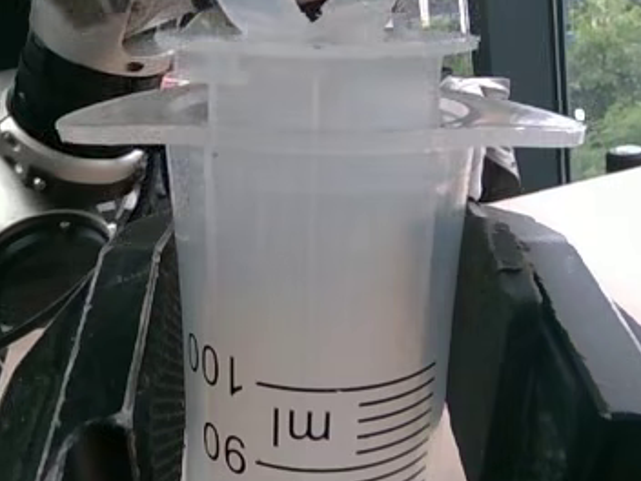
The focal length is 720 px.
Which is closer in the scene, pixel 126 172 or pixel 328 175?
pixel 328 175

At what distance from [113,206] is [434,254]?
0.23m

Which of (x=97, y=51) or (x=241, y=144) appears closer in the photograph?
(x=241, y=144)

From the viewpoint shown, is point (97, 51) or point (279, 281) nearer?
point (279, 281)

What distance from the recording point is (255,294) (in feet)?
0.26

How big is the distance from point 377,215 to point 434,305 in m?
0.01

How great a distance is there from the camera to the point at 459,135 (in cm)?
7.8

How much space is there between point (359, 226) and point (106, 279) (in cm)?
2.8

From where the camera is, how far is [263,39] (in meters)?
0.07

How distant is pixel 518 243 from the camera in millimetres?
83

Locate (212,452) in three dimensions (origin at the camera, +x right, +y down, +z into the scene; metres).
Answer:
(-0.014, 0.027, 0.091)

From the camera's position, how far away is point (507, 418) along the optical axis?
77 millimetres

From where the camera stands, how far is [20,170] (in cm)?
27.3

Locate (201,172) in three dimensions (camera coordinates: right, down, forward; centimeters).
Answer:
(-1.3, -0.8, 8.0)

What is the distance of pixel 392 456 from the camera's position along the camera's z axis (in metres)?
0.09

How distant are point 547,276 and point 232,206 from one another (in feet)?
0.11

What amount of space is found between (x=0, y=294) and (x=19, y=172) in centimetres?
5.0

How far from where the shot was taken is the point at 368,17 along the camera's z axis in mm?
75

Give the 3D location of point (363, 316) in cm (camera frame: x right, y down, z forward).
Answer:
(0.5, 0.8, 8.1)

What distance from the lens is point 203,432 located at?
0.298 feet

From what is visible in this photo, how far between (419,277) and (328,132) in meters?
0.02
